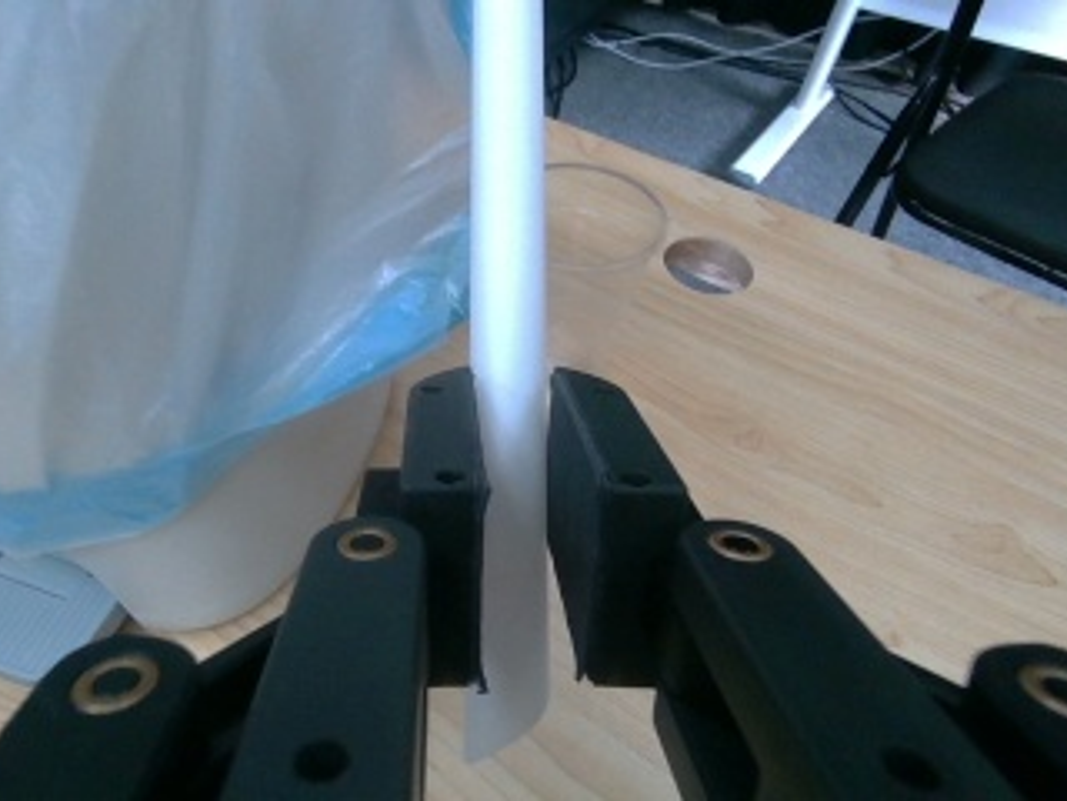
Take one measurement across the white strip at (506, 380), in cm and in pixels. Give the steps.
True size ≈ 1.0 cm
Opposite edges: (475, 380), (548, 380)
Apparent size = 548 - 475 = 73 px
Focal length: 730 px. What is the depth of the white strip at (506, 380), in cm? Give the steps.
Distance = focal length * true size / apparent size = 730 * 1.0 / 73 = 10.0 cm
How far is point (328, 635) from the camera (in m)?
0.06
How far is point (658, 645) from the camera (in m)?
0.08
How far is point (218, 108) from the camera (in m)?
0.13
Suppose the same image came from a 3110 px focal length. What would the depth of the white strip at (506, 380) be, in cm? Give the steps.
Distance = focal length * true size / apparent size = 3110 * 1.0 / 73 = 42.6 cm
